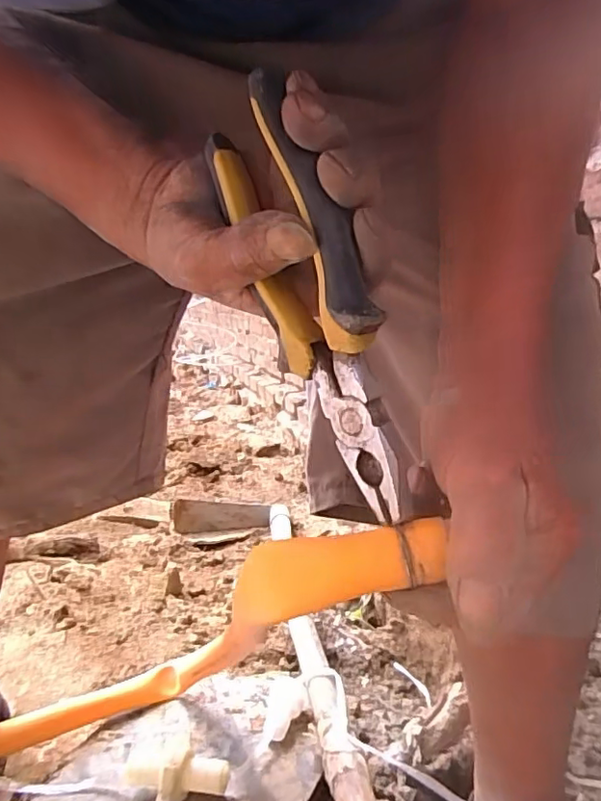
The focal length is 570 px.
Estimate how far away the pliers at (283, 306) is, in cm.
25.6
